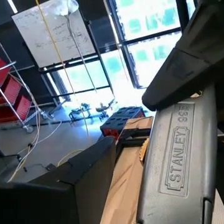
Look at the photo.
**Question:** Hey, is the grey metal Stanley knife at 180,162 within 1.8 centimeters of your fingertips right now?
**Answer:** no

